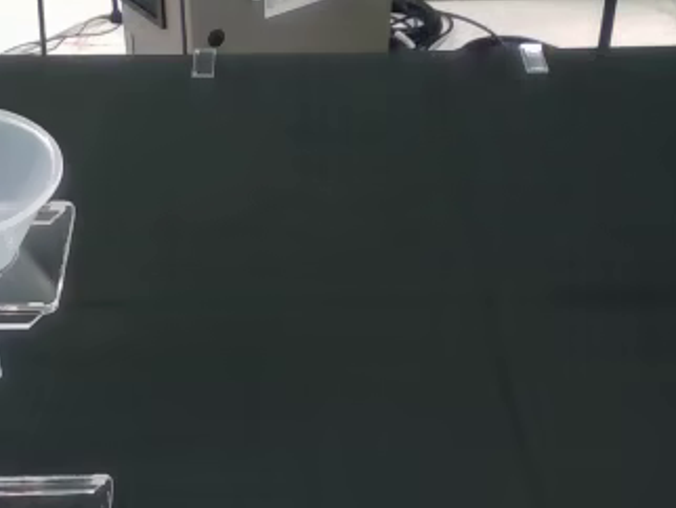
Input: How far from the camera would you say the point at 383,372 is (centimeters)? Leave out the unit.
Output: 74.9
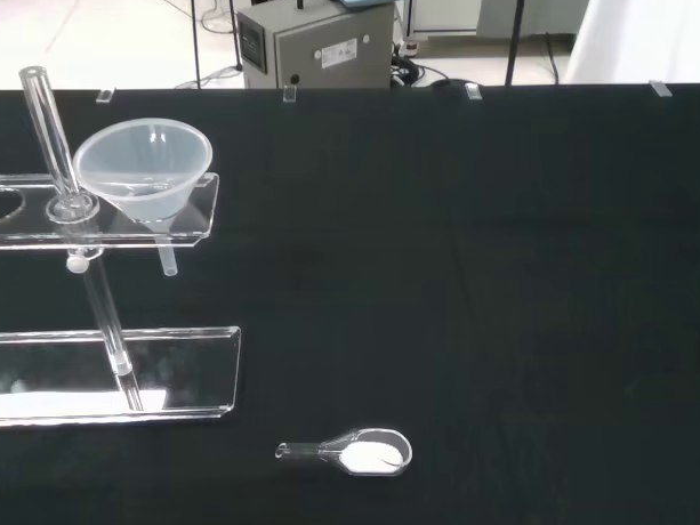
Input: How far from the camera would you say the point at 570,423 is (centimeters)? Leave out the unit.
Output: 58.5
